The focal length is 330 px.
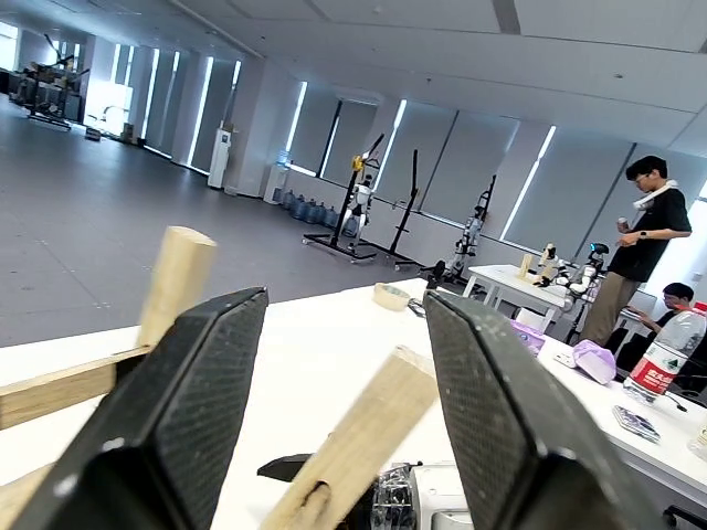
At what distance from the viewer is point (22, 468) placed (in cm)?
26.1

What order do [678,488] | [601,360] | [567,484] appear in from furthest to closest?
[601,360] > [678,488] > [567,484]

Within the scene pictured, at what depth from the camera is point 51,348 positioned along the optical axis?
0.37m

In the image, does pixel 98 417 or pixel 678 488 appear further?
pixel 678 488

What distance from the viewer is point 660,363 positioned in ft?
2.89

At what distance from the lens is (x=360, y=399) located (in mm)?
161

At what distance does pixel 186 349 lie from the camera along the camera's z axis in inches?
2.49

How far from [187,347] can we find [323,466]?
0.14 metres

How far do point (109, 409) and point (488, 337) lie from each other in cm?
6.7

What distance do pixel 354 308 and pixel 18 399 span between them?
67.6cm

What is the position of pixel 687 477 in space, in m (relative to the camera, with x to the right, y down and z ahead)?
(0.644, 0.379, 0.632)

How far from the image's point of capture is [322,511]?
17.1 centimetres

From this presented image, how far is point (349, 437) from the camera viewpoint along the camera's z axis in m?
0.17

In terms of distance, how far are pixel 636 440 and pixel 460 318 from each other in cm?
90.4

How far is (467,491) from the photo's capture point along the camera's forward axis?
0.227 feet

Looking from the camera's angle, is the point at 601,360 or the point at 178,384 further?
the point at 601,360

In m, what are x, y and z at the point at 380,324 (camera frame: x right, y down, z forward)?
(0.060, 0.100, 0.793)

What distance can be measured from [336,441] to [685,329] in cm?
110.3

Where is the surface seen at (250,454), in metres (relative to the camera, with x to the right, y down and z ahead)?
(-0.110, 0.181, 0.352)

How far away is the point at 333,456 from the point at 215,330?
0.417 ft

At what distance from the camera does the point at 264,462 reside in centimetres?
35.0

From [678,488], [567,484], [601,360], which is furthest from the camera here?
[601,360]

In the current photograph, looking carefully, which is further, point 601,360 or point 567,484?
point 601,360
